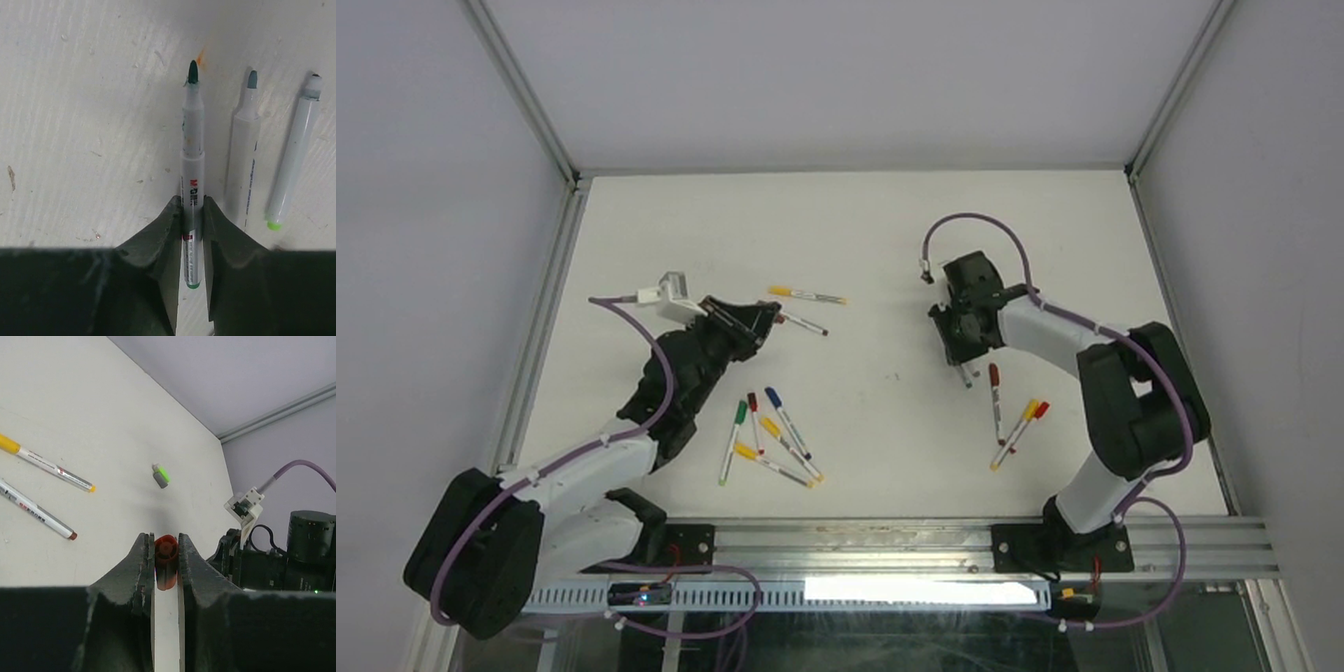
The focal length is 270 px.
Question: Please report the distance between the fingertips and the thin white pen barrel seen at (193, 147). Reply in plain English.
Answer: About 4.1cm straight-line.

